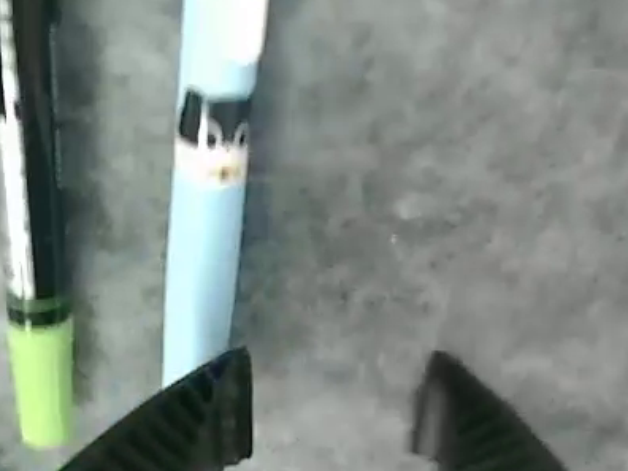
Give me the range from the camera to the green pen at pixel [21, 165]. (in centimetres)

I'd estimate 10.5 centimetres.

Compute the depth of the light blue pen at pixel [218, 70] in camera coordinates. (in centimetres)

Its depth is about 10.1 centimetres.

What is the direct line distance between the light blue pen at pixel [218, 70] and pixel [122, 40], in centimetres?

Straight line: 1.6 centimetres.

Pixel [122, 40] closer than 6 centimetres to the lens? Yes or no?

No.

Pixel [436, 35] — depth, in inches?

I'd estimate 4.1 inches.

